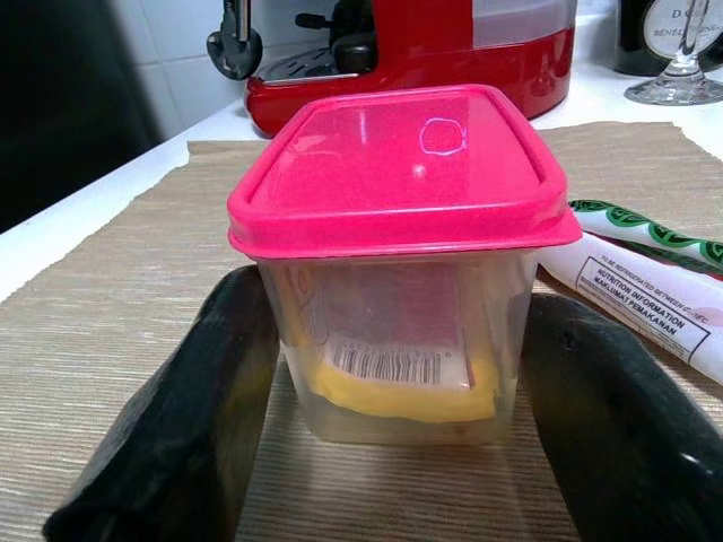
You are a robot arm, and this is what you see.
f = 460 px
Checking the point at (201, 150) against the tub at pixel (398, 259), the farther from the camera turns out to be the point at (201, 150).
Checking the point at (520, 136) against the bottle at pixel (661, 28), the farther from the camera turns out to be the bottle at pixel (661, 28).
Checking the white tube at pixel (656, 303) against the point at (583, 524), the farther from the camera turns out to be the white tube at pixel (656, 303).
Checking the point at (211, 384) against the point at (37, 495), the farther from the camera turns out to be the point at (37, 495).
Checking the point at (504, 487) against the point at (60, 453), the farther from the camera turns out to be the point at (60, 453).
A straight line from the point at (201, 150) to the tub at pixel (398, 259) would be 32 centimeters long.
